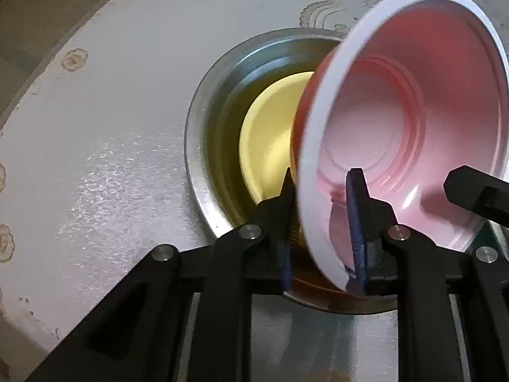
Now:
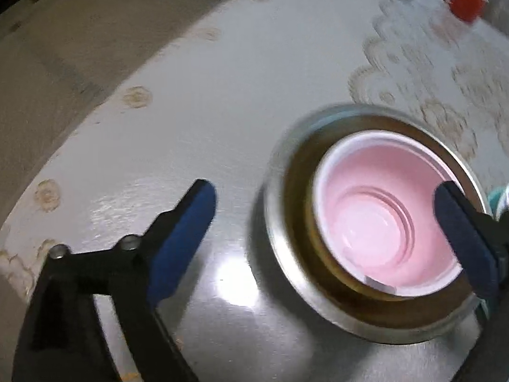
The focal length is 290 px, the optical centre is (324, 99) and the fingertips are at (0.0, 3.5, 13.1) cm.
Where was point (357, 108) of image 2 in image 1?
[301, 33]
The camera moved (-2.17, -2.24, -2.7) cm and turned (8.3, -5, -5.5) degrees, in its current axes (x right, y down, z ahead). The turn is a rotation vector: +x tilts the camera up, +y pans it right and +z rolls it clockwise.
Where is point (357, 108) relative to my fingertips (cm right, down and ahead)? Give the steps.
In image 1: (301, 33)
Lens distortion: small
Corrected for the turn = (301, 33) rotated by (-8.3, 5, 5.5) degrees = (331, 75)
Shift in y = 75 - 108 = -33 px
Pixels from centre = 75 - 99 = -24 px
Depth = (focal length · move down - pixels from centre · move ahead) / shift = (290 · (-2.24) - (-24) · (-2.7)) / (-33) = (-649.6 - 64.8) / (-33) = -714.4 / (-33) = 21.6 cm
Right of the camera = (x - centre x) · depth / focal length = (357 - 324) · 21.6 / 290 = 2.5 cm
Down from the camera = (y - centre y) · depth / focal length = (108 - 99) · 21.6 / 290 = 0.7 cm
Offset = (right, down, depth) - fingertips = (2.5, 0.7, 21.6) - (0.0, 3.5, 13.1) = (2.5, -2.8, 8.5) cm
Between the fingers? no
